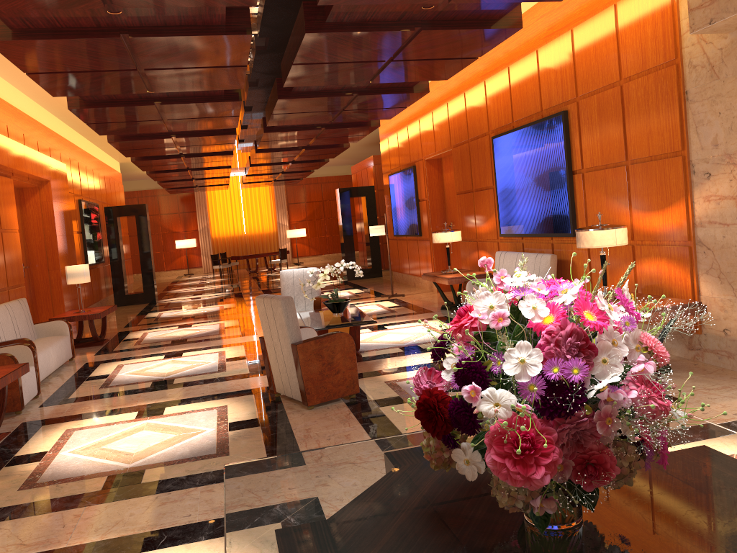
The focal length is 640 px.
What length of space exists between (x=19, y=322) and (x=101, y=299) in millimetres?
7521

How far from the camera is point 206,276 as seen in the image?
2465 centimetres

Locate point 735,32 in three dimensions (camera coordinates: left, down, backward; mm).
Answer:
(-2860, -1703, -4964)

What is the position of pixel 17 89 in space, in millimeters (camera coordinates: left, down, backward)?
(5673, -2607, -10312)

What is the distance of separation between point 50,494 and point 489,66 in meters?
7.70

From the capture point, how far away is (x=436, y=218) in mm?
12607

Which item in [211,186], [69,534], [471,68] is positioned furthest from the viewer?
[211,186]

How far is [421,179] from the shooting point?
41.9 ft

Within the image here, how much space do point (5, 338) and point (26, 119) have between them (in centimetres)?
474

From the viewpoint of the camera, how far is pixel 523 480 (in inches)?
49.6

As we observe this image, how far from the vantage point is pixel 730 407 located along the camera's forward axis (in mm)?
4430

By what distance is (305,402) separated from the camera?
17.4 feet

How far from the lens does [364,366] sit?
22.2 feet

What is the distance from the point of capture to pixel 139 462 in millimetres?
4434

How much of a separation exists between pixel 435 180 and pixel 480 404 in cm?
1146

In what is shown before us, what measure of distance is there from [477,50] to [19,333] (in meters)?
6.44

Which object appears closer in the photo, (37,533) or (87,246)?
(37,533)

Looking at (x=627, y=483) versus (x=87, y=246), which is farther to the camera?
(x=87, y=246)

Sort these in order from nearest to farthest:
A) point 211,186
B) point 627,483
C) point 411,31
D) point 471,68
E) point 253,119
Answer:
point 627,483, point 411,31, point 471,68, point 253,119, point 211,186

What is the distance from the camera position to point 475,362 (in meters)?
1.36

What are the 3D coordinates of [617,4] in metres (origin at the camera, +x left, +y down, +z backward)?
(-2.44, -2.42, -6.26)

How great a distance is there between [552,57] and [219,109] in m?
4.51

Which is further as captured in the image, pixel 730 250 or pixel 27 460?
pixel 730 250
